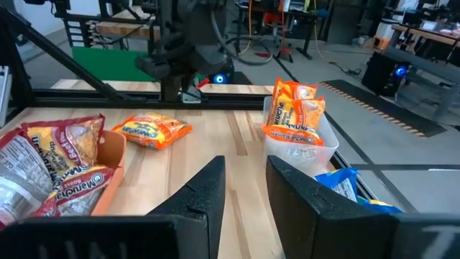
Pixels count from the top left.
Prompt: find the forward offset of the blue Maruchan packet at (338, 180) from the fingertips along the approach axis
(in cm)
Response: 16

Prompt: You're looking through the wrist camera. How would you move to aim straight at the blue Maruchan packet at (338, 180)? (in cm) Positive means right and down.
Response: (13, 11)

